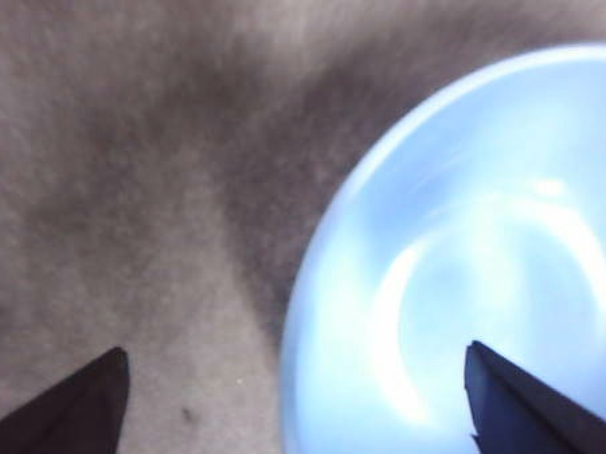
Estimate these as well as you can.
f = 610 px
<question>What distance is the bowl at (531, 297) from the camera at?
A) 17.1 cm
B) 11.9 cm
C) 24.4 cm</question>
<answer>A) 17.1 cm</answer>
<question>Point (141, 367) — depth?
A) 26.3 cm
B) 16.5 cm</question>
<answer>B) 16.5 cm</answer>
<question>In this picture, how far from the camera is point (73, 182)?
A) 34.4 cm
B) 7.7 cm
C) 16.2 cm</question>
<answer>C) 16.2 cm</answer>
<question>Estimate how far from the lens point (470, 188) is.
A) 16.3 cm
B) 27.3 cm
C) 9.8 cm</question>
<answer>A) 16.3 cm</answer>
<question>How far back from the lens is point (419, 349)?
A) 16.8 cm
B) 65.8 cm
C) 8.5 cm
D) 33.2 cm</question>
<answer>A) 16.8 cm</answer>
